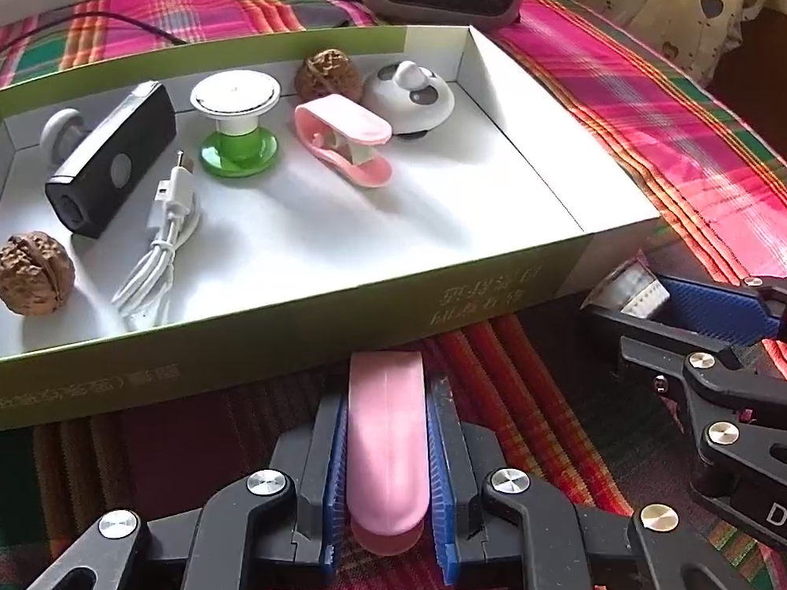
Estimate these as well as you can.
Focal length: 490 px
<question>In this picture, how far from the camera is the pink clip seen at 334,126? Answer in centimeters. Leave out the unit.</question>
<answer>17.5</answer>
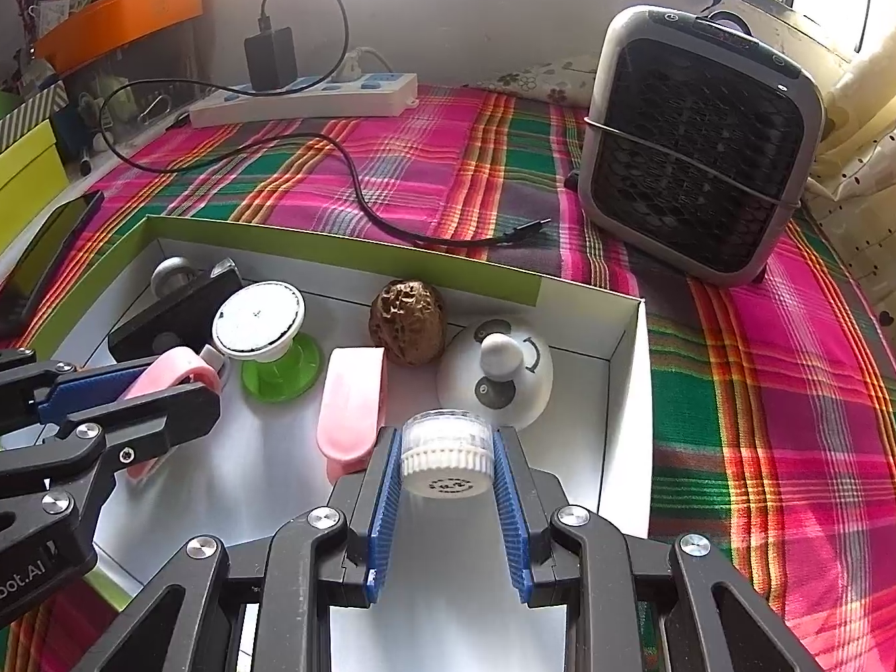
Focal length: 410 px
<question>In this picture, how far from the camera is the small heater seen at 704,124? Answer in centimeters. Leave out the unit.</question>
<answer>13.6</answer>
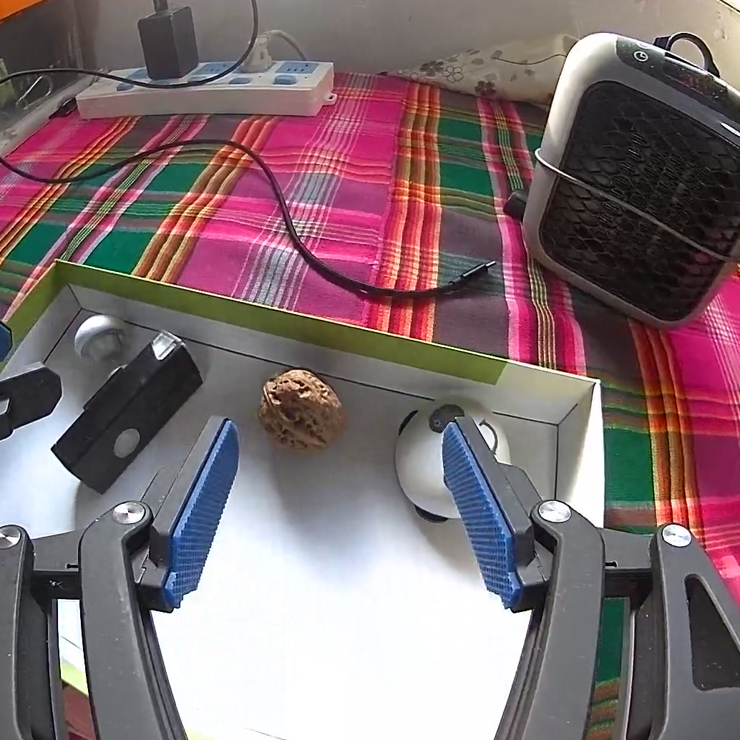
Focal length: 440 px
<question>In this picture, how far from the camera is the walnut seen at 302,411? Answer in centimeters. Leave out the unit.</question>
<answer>14.4</answer>
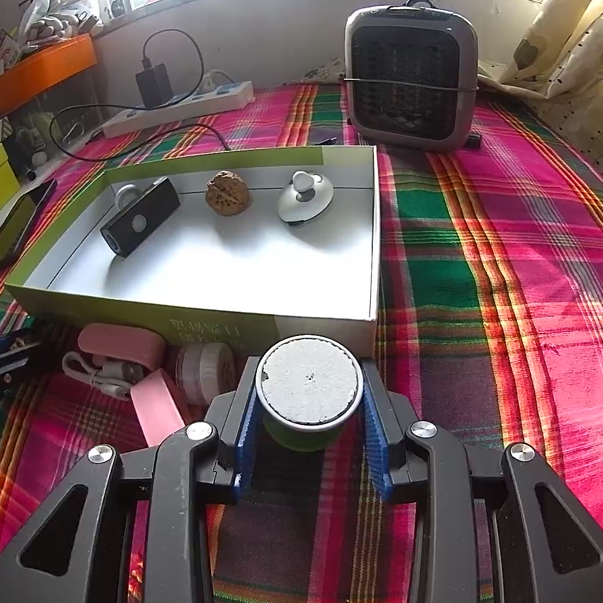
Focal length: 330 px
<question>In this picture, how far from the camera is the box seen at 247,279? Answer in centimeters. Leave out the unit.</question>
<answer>18.6</answer>
